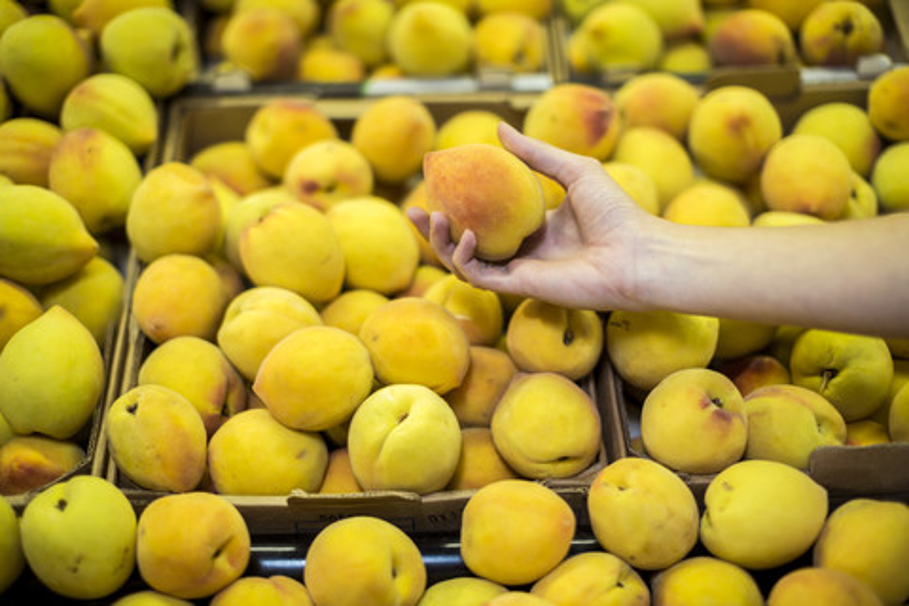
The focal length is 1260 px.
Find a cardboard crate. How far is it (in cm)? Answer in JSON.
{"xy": [302, 506], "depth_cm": 76.3}
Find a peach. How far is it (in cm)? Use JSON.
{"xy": [762, 514], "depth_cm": 72.4}
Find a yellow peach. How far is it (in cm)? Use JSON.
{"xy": [476, 194], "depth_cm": 78.3}
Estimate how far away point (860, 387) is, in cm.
82.2
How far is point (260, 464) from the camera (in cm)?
78.4
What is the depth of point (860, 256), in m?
0.708
